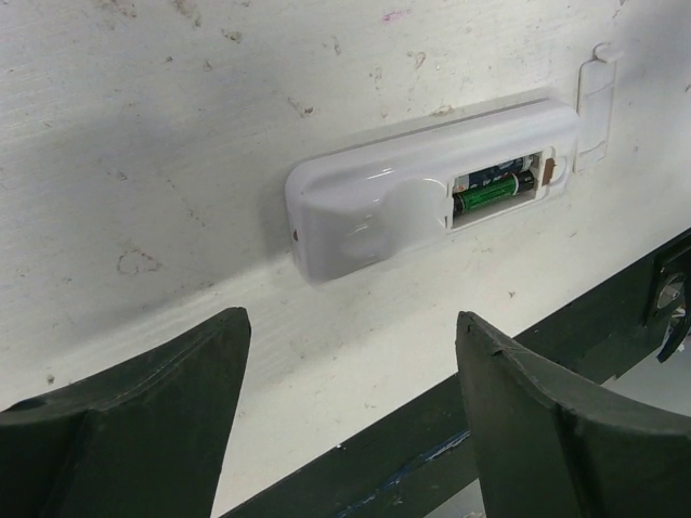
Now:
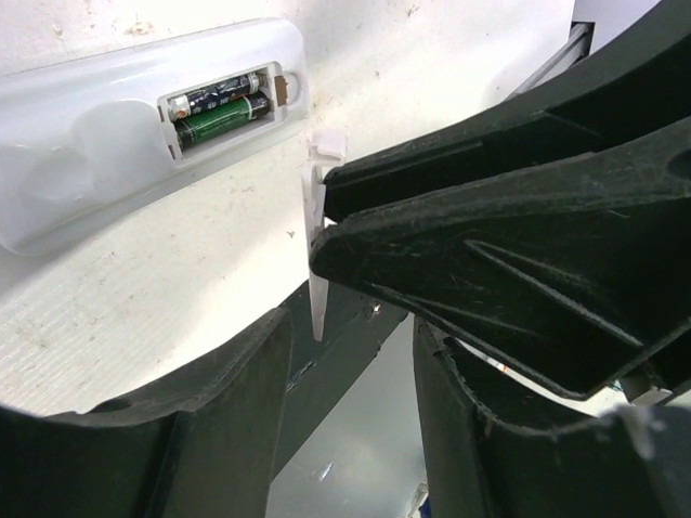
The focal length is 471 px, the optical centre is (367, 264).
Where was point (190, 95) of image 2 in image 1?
[472, 174]
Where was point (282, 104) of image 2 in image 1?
[545, 184]
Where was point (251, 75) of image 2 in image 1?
[527, 157]
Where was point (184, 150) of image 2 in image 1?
[454, 219]
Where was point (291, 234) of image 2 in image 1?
[512, 294]
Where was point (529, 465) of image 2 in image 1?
on the gripper
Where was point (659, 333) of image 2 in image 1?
out of view
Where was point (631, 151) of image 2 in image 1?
out of view
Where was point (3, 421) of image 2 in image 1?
on the gripper
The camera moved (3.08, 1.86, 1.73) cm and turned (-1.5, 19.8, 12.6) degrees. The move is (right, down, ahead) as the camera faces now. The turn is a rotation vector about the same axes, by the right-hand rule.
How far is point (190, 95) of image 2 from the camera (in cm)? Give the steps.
In image 1: (472, 174)
Lens distortion: small
With the camera's turn undone = (472, 174) rotated by (1.5, -19.8, -12.6) degrees = (285, 159)
Disparity in x = 285 - 190 = 95 px
Pixels from centre = 285 - 367 = -82 px
Depth = (focal length × move right - pixels from centre × move ahead) / disparity = (471 × 3.08 - (-82) × 1.73) / 95 = (1450.68 - (-141.86)) / 95 = 1592.54 / 95 = 16.8 cm
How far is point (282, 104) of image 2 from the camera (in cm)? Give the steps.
In image 1: (545, 184)
Lens distortion: small
With the camera's turn undone = (545, 184) rotated by (1.5, -19.8, -12.6) degrees = (355, 159)
Disparity in x = 355 - 282 = 73 px
Pixels from centre = 355 - 367 = -12 px
Depth = (focal length × move right - pixels from centre × move ahead) / disparity = (471 × 3.08 - (-12) × 1.73) / 73 = (1450.68 - (-20.76)) / 73 = 1471.44 / 73 = 20.2 cm
